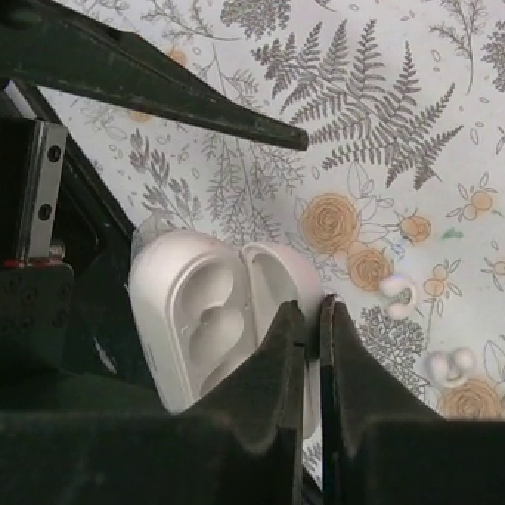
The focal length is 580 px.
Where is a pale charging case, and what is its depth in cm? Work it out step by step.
Location: (207, 299)
Edge pixels: (140, 341), (293, 251)
Apparent size = √((293 - 140)² + (341 - 251)²) = 178 px
Real size ≈ 4.3 cm
Depth = focal length · real size / apparent size = 580 · 4.3 / 178 = 14.0 cm
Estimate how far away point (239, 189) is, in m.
0.408
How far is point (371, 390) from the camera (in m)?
0.088
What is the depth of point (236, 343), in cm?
15.3
